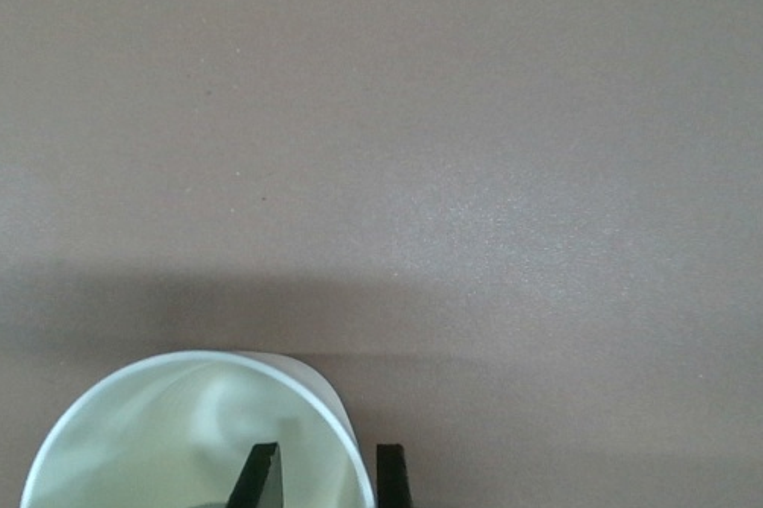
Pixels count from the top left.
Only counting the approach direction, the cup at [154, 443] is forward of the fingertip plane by 6 mm.
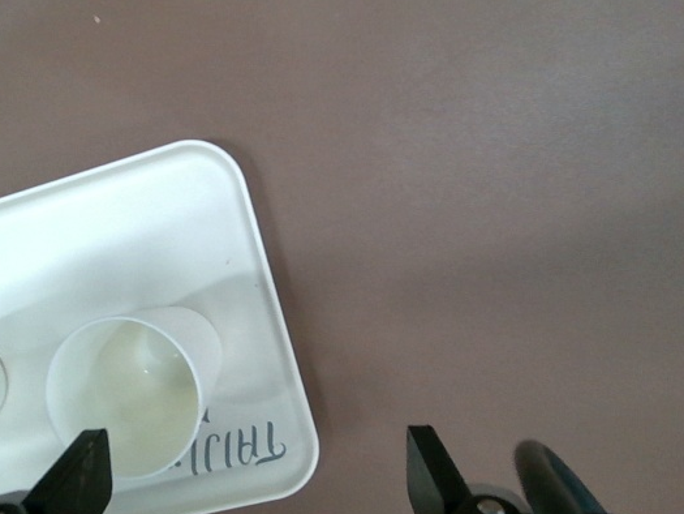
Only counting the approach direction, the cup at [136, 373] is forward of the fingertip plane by 149 mm.
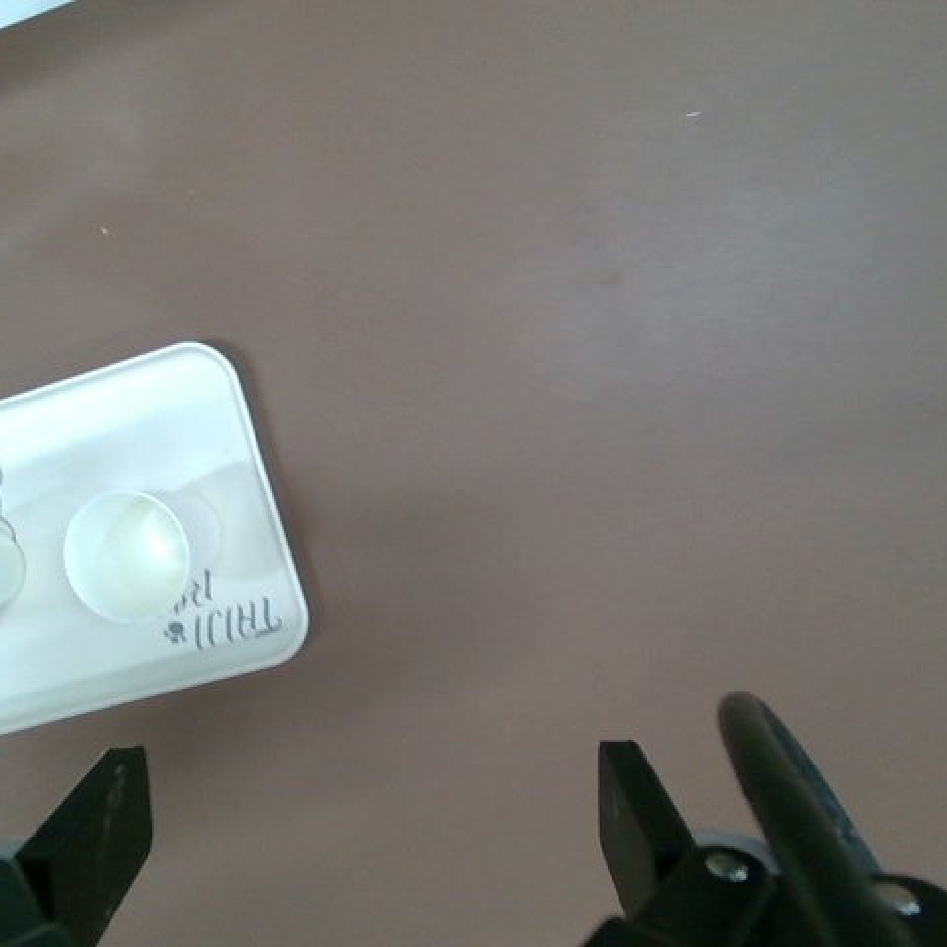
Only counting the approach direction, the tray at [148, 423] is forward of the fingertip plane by 356 mm.
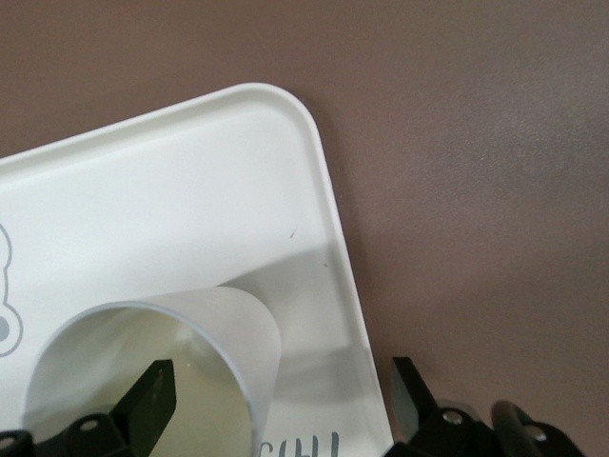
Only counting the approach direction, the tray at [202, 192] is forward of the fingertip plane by 35 mm.
